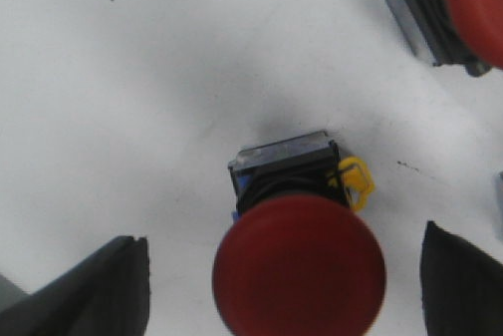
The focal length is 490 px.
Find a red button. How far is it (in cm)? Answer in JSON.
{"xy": [299, 278], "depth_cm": 10.6}
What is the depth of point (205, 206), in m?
0.183
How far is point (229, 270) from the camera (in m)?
0.107
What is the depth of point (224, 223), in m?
0.185
